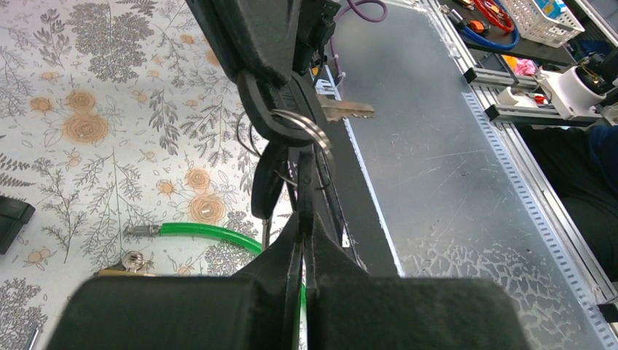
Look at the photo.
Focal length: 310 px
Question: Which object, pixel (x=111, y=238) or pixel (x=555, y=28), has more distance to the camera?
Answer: Pixel (x=555, y=28).

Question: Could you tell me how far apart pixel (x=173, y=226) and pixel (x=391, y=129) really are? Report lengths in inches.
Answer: About 15.6in.

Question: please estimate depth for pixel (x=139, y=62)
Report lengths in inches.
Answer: About 17.3in.

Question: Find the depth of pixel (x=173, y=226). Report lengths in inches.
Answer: About 13.6in.

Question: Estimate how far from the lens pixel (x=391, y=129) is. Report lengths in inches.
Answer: About 22.2in.

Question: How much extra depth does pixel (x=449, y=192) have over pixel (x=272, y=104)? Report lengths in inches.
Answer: About 17.8in.

